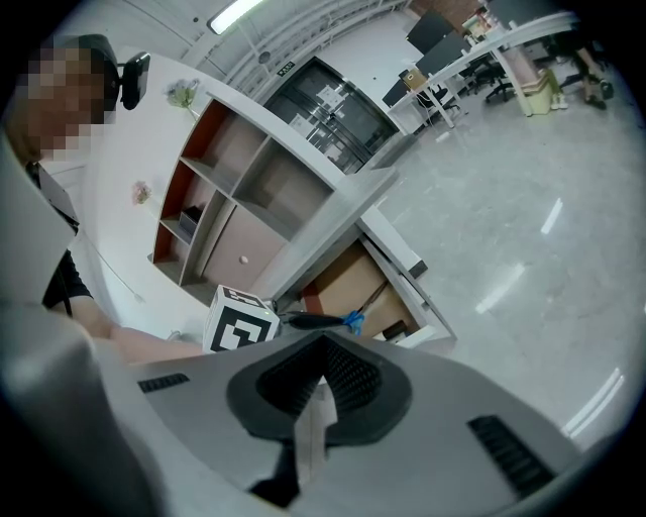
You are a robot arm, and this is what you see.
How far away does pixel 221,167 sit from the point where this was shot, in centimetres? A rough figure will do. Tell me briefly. The distance between the lens and pixel 221,167 is 49 centimetres.
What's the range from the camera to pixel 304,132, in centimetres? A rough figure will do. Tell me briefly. The depth of pixel 304,132 is 259 centimetres.
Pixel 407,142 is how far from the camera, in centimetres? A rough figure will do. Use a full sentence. In this image, the depth of pixel 407,142 is roughly 227 centimetres.
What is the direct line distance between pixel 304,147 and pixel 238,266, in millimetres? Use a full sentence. A string stretched from pixel 304,147 to pixel 238,266 would measure 612 millimetres.
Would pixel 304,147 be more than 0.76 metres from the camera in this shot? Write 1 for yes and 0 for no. 0
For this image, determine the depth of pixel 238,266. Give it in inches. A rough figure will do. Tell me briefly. Along the camera's viewing axis, pixel 238,266 is 28 inches out.
